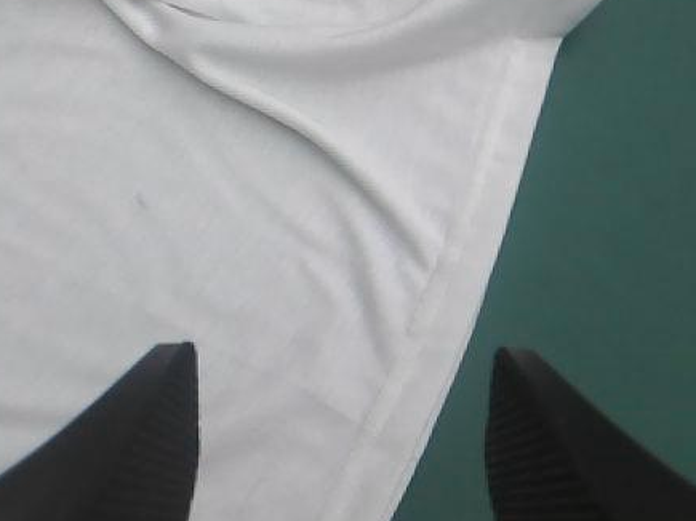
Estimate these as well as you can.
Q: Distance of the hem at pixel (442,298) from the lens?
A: 12.7 inches
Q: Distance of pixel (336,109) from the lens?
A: 13.1 inches
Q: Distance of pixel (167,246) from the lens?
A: 12.6 inches
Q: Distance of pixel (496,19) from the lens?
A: 13.5 inches
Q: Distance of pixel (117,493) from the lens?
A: 3.3 inches
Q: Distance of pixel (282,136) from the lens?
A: 13.0 inches
